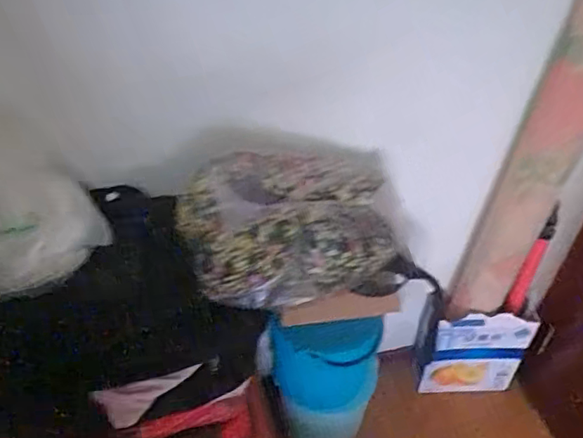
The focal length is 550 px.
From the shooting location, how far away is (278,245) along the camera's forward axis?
867mm

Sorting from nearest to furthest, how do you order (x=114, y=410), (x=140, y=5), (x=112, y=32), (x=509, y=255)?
(x=140, y=5) → (x=112, y=32) → (x=114, y=410) → (x=509, y=255)

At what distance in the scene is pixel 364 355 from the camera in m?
1.234

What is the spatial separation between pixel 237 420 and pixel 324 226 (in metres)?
0.391

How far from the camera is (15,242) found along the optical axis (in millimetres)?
805

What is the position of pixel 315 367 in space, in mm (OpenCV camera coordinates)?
(51, 324, 1205)

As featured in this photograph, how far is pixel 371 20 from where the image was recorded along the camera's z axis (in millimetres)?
654

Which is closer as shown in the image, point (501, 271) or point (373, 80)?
point (373, 80)

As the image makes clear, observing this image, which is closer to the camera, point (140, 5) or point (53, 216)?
point (140, 5)

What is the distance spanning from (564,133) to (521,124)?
3.40 inches

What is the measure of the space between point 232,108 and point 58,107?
25.4 cm

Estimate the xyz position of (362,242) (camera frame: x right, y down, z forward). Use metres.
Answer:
(0.125, 0.042, 0.967)

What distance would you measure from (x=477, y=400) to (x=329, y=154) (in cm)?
102.1

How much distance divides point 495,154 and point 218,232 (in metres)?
0.639

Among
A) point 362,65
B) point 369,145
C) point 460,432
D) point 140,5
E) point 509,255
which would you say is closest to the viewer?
point 140,5

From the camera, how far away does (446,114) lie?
99.2cm

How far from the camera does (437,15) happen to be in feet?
2.351

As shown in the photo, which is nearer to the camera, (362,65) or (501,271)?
(362,65)

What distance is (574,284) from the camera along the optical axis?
4.884 feet

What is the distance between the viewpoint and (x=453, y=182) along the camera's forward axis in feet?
3.905

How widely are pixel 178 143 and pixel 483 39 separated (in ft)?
1.650

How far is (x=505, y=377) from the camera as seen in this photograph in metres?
1.615

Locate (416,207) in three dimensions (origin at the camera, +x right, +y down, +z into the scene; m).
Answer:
(0.281, -0.027, 1.243)
